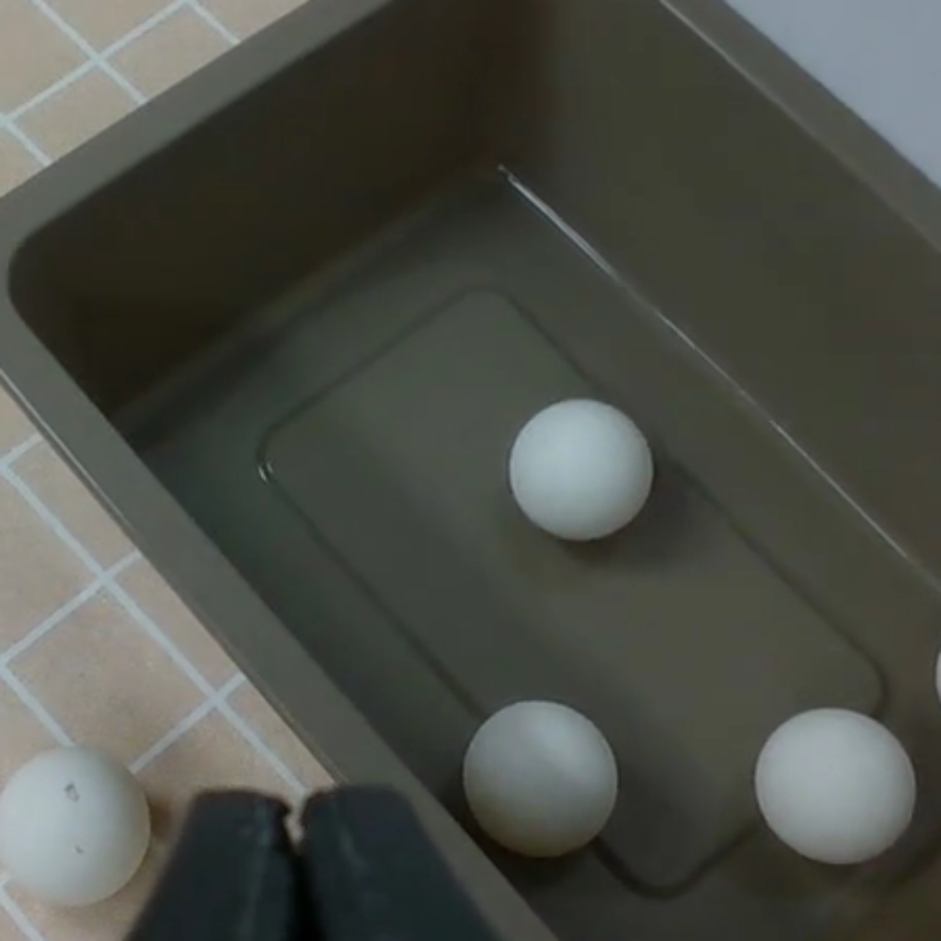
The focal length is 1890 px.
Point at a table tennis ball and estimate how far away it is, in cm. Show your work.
Location: (578, 458)
Opposite edges: (511, 470), (653, 470)
Span in the image = 653 - 511 = 142 px
Real span: about 4.0 cm
Distance from the camera = focal length * real span / span in the image = 1890 * 4.0 / 142 = 53.2 cm
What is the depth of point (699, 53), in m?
0.53
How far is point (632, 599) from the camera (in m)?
0.55
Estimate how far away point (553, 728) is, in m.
0.49
